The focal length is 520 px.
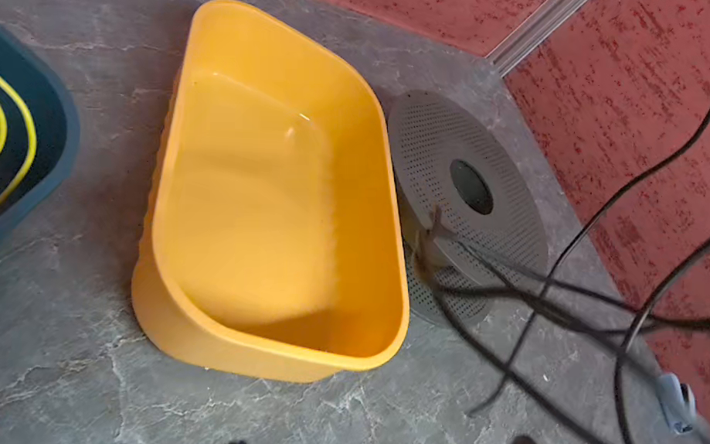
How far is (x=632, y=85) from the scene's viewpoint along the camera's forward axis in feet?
2.451

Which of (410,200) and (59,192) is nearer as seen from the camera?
(59,192)

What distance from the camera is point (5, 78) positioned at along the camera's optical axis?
0.257 metres

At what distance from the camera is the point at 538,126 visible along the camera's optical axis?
85.6cm

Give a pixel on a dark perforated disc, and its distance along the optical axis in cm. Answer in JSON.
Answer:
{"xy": [509, 224], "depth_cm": 47.4}

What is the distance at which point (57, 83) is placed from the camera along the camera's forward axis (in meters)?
0.255

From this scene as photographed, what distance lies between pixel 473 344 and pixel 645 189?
0.450 metres

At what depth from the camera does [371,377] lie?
1.257ft

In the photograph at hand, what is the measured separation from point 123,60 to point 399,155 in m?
0.214

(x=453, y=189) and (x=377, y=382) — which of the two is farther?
(x=453, y=189)

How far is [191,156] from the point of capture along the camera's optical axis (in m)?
0.367

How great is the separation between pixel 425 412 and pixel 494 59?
651 mm

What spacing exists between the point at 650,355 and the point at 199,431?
0.608 meters

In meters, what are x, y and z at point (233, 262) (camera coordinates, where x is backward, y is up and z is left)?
(-0.350, -0.023, 0.078)

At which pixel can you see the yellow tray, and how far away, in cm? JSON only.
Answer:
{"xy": [276, 352], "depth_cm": 26.4}

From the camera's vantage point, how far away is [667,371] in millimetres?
742

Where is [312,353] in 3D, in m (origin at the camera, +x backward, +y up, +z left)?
(-0.276, -0.061, 0.021)

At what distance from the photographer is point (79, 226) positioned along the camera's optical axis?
0.987ft

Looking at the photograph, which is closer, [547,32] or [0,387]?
[0,387]
